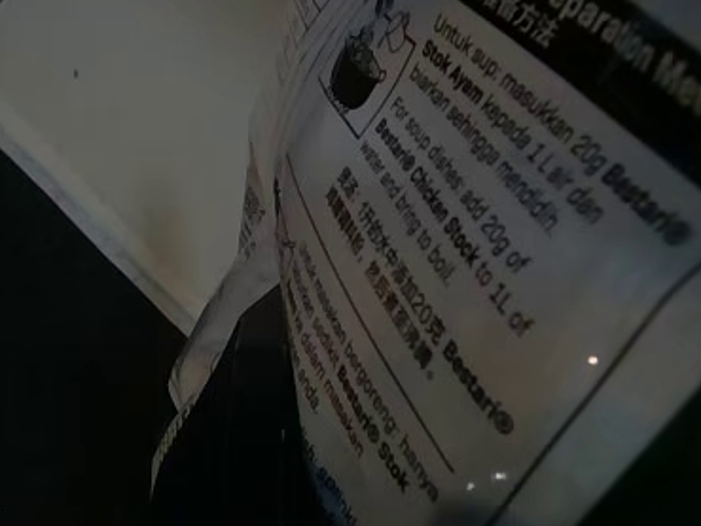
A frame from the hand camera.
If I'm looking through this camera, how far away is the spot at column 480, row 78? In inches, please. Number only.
3
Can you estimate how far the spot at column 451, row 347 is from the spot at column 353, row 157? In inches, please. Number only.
1
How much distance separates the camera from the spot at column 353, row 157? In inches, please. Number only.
3
